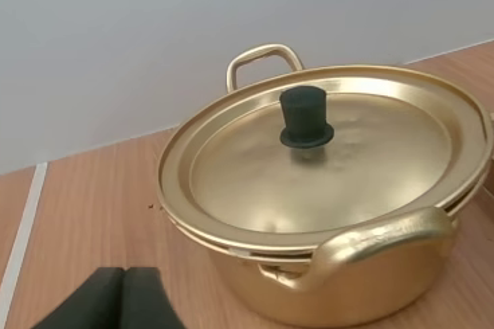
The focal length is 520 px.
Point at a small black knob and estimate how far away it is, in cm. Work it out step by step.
Position in the image: (309, 129)
Opposite edges: (305, 86), (307, 148)
Apparent size = sqrt((307 - 305)**2 + (148 - 86)**2) = 62 px
True size ~ 3.2 cm
Depth = focal length * true size / apparent size = 520 * 3.2 / 62 = 26.8 cm
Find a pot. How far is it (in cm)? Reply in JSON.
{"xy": [324, 183], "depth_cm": 24.0}
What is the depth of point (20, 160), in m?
0.50
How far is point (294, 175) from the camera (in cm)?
25.0
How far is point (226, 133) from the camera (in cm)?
31.5
